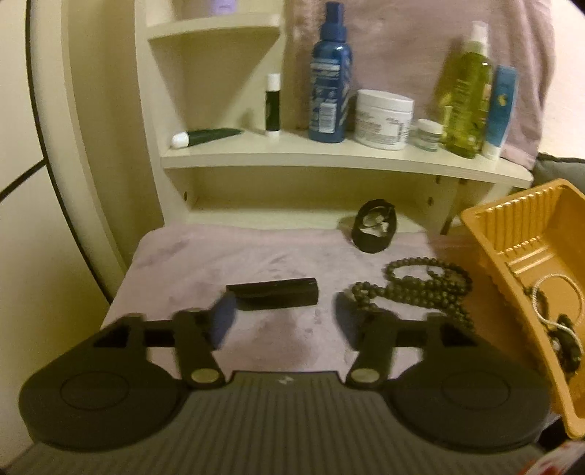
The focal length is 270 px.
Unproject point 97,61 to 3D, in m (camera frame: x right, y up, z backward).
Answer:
(-0.243, 0.222, -0.235)

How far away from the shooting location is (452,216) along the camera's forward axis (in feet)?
0.95

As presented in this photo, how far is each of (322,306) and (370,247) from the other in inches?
3.53

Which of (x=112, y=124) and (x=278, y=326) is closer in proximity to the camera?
(x=278, y=326)

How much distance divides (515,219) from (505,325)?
5.32 inches

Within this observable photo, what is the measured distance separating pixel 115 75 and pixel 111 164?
13.1 cm

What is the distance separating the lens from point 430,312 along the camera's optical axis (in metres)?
0.20

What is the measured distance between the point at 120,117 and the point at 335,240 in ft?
1.04

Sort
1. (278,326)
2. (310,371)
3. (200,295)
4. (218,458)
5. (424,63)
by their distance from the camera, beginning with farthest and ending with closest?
(424,63) → (200,295) → (278,326) → (310,371) → (218,458)

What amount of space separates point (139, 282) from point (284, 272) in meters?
0.14

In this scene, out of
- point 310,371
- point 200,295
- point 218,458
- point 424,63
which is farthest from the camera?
point 424,63

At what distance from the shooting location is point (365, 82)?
26.3 cm

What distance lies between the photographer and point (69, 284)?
0.33 m

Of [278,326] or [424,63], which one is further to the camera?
[424,63]

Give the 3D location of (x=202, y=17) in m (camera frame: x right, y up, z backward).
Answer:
(-0.081, 0.212, -0.196)

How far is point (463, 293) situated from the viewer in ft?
0.71

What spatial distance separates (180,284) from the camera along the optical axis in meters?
0.23

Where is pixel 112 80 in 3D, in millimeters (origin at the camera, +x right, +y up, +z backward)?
(-222, 196, -257)

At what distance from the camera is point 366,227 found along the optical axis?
0.31m

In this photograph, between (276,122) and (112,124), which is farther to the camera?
(112,124)

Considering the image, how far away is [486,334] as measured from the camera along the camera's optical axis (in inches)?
7.16

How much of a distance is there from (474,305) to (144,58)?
379mm

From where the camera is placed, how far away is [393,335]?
7.9cm
